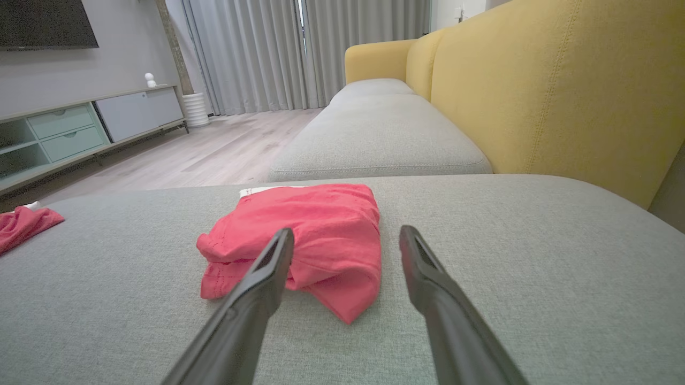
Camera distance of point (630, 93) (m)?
Point (630, 93) sits about 0.426 m away.
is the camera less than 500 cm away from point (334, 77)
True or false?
true
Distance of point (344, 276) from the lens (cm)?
It's 19.6 cm away.
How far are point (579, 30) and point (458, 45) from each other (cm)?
About 64.4 cm, straight-line.
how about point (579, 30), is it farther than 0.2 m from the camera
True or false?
true
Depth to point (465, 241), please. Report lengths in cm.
Somewhere near 26.9 cm.
